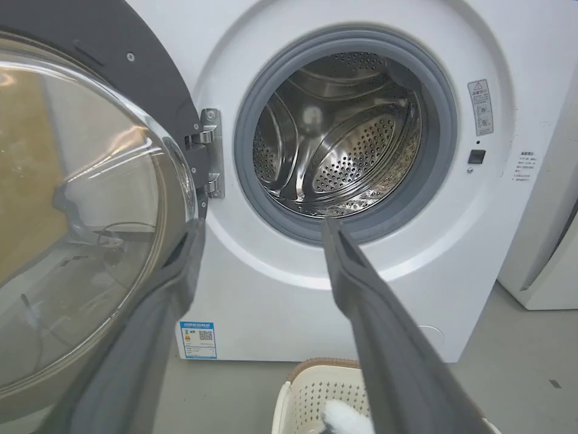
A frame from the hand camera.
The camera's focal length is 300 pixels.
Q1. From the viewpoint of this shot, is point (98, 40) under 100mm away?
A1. no

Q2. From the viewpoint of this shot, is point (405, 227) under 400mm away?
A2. no

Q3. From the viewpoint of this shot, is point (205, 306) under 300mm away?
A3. no

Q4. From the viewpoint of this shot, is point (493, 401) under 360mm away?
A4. no

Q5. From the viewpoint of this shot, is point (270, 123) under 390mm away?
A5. no

